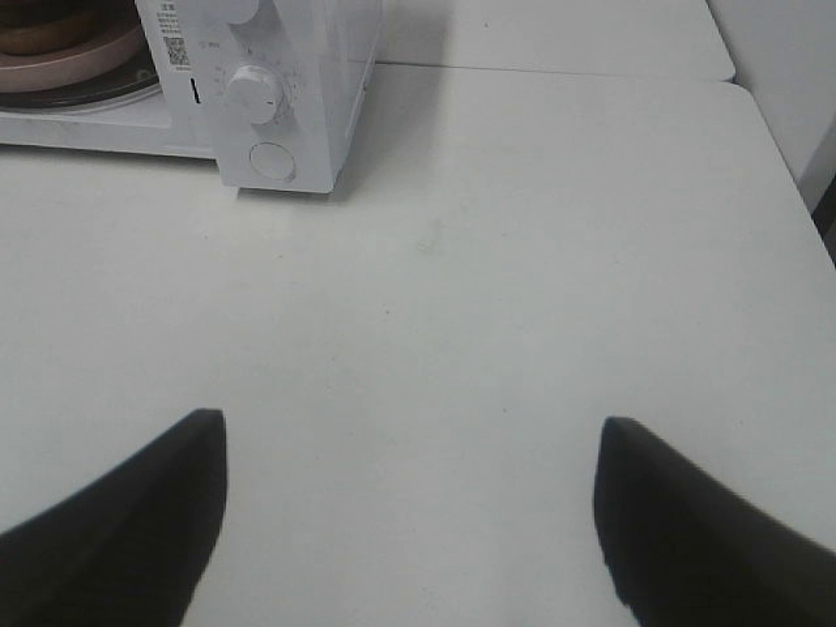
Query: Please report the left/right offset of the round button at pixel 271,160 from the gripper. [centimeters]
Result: 10.6 cm left
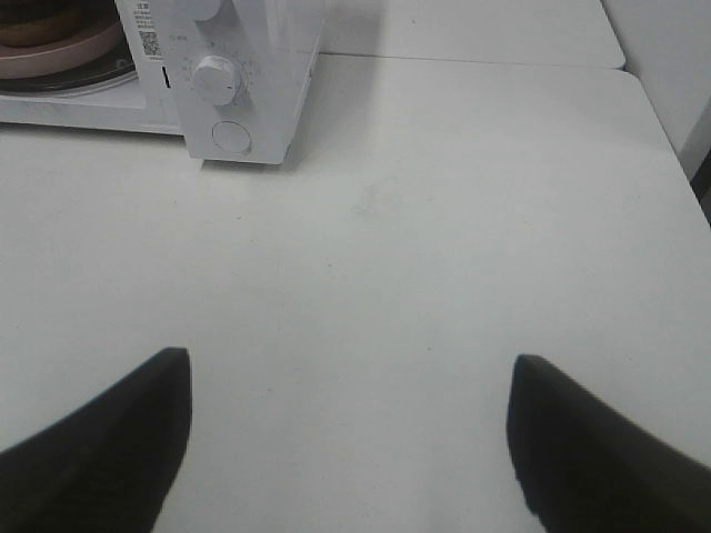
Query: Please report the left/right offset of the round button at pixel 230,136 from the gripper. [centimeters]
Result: 10.6 cm left
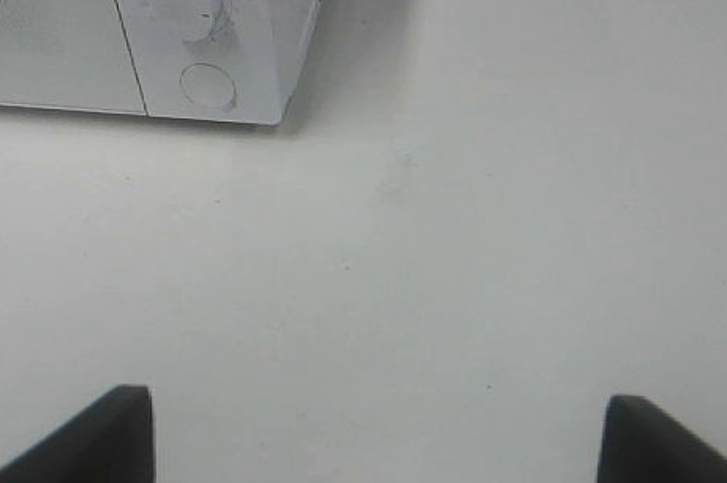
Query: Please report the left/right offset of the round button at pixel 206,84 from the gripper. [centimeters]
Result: 10.6 cm left
